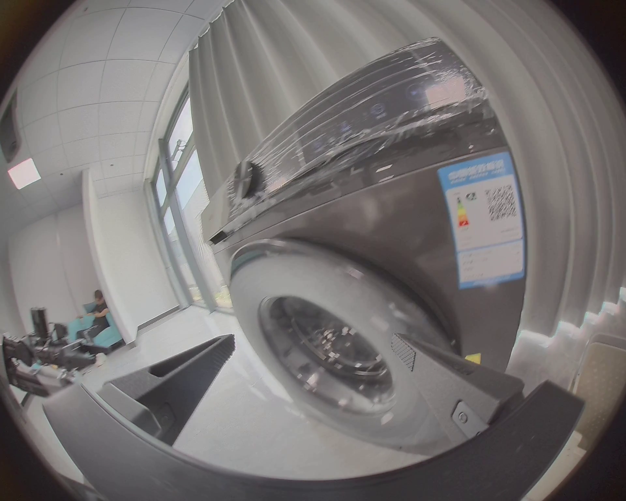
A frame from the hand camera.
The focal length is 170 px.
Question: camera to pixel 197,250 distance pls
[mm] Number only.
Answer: 2060

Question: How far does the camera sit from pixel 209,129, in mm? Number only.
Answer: 823

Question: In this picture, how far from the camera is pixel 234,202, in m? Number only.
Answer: 0.276

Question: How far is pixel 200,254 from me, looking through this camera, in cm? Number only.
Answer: 205.3

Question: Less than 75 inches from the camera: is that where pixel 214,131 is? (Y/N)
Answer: Y

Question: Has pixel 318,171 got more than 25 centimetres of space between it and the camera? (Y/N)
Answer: N

